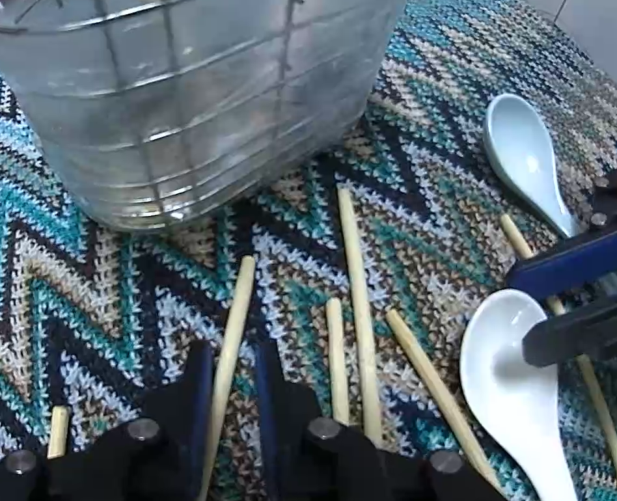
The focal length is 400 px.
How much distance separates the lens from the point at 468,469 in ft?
0.233

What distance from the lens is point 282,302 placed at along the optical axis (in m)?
0.135

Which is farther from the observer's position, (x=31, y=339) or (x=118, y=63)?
(x=31, y=339)

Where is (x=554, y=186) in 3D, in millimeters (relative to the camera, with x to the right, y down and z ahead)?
(127, -31, 174)

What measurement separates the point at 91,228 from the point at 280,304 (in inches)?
3.05

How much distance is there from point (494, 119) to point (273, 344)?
0.458 feet

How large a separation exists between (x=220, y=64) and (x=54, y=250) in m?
0.097

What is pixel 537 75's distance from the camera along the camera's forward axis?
0.235 metres

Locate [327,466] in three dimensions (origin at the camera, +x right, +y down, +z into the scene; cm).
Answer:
(0.6, 4.5, 7.5)

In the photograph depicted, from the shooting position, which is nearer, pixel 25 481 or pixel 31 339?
pixel 25 481

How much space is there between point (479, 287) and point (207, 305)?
0.344 ft

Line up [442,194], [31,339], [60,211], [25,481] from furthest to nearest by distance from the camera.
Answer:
[442,194]
[60,211]
[31,339]
[25,481]

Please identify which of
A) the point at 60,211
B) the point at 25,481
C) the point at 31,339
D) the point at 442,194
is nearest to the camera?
the point at 25,481

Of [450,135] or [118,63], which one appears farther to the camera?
[450,135]

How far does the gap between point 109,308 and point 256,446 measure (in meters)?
0.068

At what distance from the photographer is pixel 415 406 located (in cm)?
12.7

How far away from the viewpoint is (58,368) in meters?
0.110

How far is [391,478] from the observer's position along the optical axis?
7.3 cm

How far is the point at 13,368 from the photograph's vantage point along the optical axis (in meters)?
0.107

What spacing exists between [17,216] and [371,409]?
15.5 cm

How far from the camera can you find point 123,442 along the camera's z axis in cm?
6.9

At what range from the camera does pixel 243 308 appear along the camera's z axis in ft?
0.430

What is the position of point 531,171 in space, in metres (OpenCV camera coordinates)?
(0.110, -0.037, 0.170)
